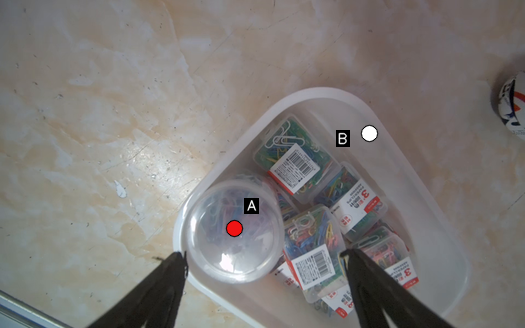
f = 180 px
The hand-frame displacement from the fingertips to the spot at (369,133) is 7.5 centimeters to the right, 4.5 centimeters up and 6.6 centimeters forward.
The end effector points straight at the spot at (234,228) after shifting 1.9 centimeters to the left and 0.4 centimeters up.
